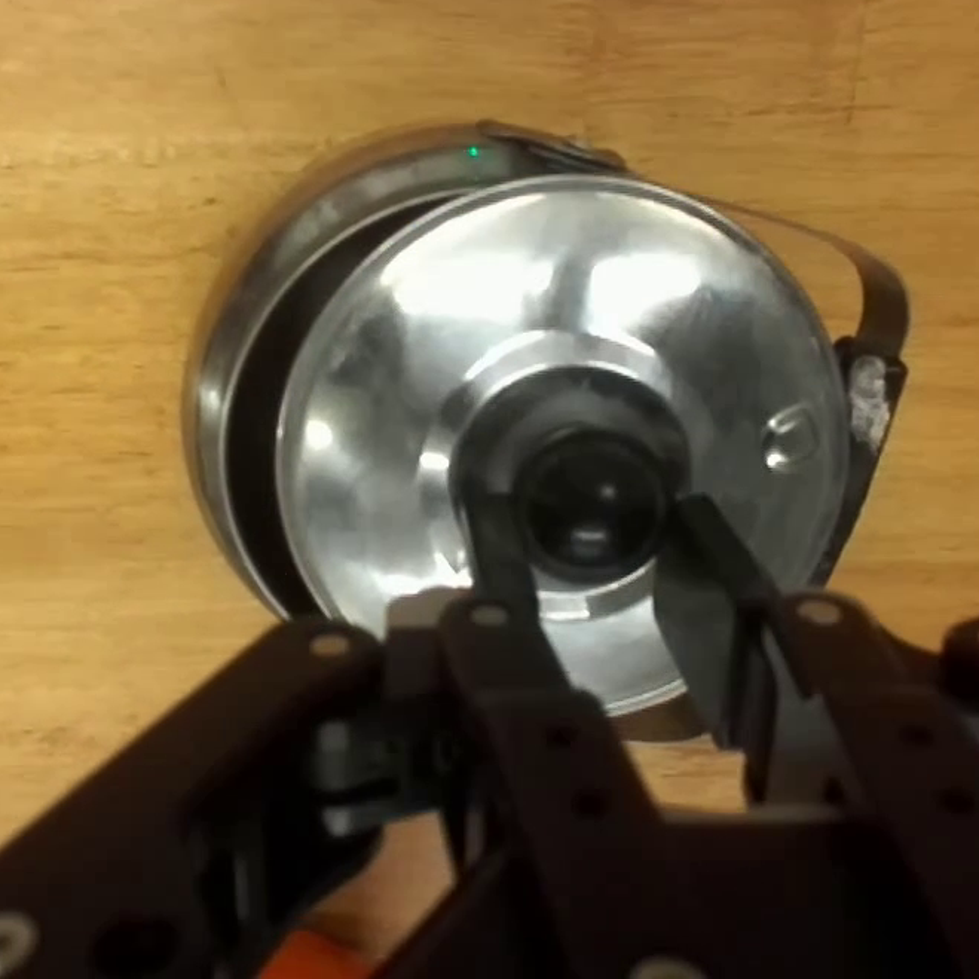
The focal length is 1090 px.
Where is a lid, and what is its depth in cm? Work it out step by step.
Location: (572, 305)
Edges: (279, 423), (836, 362)
Apparent size = sqrt((836 - 279)**2 + (423 - 362)**2) = 560 px
True size ~ 9.1 cm
Depth = focal length * true size / apparent size = 1090 * 9.1 / 560 = 17.7 cm
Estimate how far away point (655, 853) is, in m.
0.080
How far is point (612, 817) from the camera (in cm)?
8.6
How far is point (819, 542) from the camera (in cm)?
18.5
